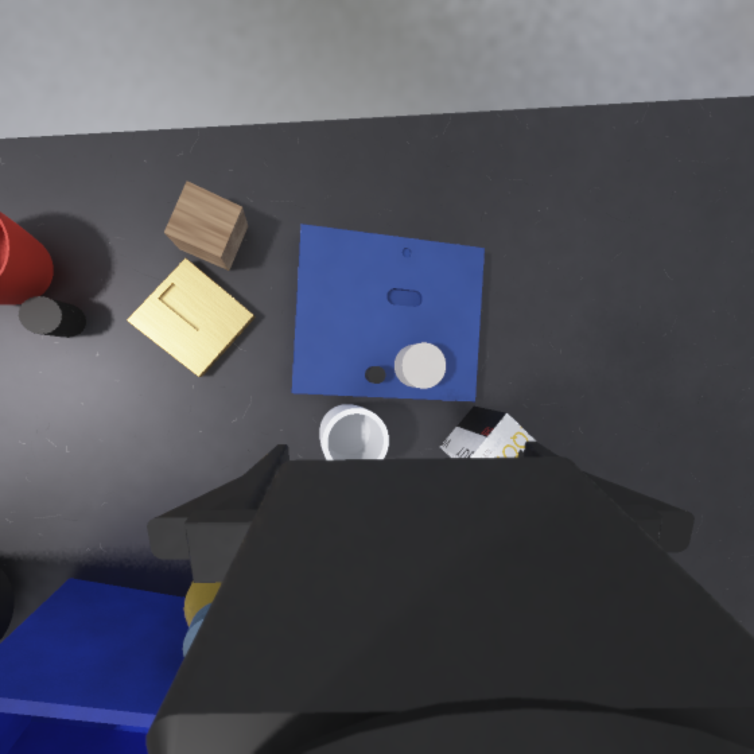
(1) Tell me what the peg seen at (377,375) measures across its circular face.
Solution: approximately 13 millimetres
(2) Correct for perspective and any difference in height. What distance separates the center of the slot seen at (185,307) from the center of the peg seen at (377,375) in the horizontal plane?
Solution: approximately 146 millimetres
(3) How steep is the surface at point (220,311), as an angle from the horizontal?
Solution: approximately 1°
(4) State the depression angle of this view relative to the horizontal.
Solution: approximately 78°
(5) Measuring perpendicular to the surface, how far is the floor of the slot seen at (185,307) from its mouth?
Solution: approximately 4 millimetres
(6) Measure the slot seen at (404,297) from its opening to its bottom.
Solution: approximately 6 millimetres
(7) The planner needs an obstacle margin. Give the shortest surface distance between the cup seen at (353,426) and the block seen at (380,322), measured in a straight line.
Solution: approximately 7 millimetres
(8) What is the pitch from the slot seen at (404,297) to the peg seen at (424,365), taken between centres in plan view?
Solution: approximately 54 millimetres
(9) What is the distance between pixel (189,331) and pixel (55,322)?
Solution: approximately 78 millimetres
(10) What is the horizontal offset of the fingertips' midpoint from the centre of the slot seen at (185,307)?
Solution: approximately 138 millimetres
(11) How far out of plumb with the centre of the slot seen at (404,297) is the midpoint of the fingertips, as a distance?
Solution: approximately 98 millimetres
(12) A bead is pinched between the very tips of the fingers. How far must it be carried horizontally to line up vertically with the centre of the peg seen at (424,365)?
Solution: approximately 64 millimetres
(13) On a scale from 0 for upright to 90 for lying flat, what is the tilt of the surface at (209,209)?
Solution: approximately 90°
